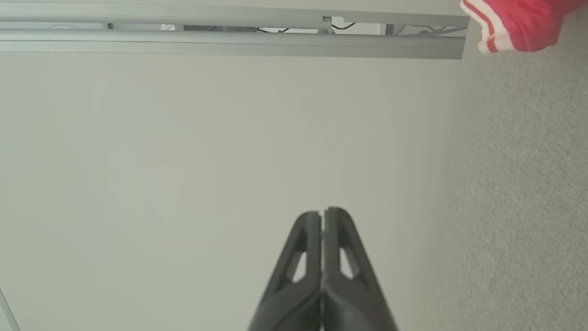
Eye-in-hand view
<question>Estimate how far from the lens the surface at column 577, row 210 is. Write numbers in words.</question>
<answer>Twenty-two centimetres.</answer>
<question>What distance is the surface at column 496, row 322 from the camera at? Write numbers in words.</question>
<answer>Thirty-one centimetres.</answer>
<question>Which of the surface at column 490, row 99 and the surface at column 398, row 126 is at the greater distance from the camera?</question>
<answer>The surface at column 398, row 126.</answer>
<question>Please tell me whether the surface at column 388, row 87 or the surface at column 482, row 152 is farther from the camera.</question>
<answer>The surface at column 388, row 87.</answer>
